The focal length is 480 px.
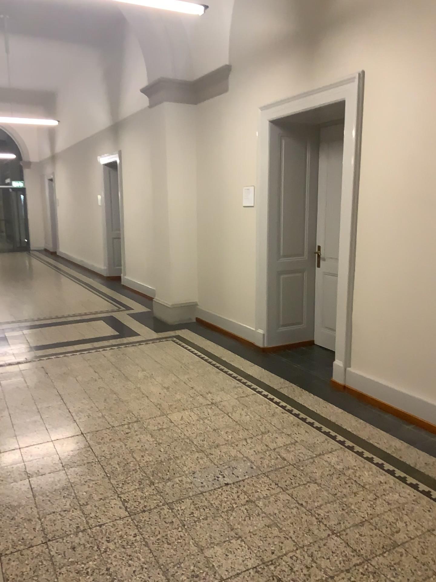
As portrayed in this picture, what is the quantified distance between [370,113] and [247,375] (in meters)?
2.41

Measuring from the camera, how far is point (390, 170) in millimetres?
3471

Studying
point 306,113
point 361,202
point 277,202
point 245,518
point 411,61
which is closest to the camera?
point 245,518

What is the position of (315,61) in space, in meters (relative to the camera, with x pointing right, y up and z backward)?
(0.83, 1.89, -4.09)

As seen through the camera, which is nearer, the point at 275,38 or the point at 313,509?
the point at 313,509

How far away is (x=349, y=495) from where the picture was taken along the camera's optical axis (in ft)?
8.44

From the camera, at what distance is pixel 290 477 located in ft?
9.00

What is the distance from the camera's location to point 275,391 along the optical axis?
4.03 metres

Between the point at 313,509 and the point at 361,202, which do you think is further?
the point at 361,202

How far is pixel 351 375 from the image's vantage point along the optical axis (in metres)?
3.98

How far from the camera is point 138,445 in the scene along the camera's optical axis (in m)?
3.11

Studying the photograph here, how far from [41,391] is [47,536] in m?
1.89

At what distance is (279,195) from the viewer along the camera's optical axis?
4766mm

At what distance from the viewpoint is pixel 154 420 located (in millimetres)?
3473

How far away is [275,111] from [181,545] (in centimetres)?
369

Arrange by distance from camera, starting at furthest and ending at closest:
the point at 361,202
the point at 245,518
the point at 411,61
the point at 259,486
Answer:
the point at 361,202 → the point at 411,61 → the point at 259,486 → the point at 245,518

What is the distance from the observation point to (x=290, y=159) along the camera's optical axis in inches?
194

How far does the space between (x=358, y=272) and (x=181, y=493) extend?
2.21 metres

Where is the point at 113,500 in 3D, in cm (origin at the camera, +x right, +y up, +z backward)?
(-54, -113, -254)

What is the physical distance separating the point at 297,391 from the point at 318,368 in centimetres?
63

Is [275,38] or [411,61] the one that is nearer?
[411,61]

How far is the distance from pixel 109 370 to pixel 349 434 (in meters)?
2.29

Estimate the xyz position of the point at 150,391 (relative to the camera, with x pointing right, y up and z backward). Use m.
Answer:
(-0.56, -0.89, -4.03)
